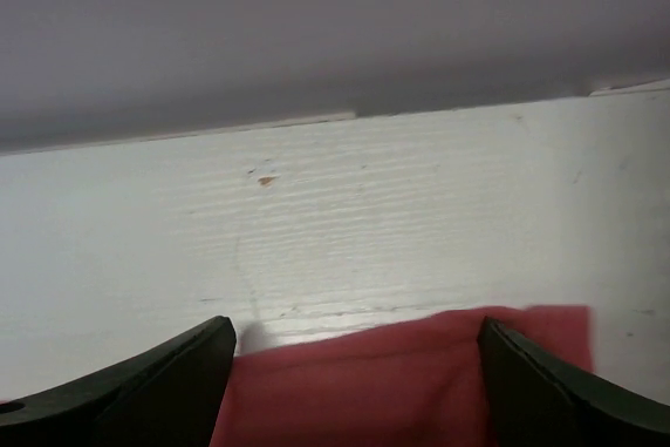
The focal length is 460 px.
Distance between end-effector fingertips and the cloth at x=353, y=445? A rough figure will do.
4 centimetres
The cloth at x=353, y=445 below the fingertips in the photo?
yes
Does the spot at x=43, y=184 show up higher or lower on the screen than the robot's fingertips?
higher
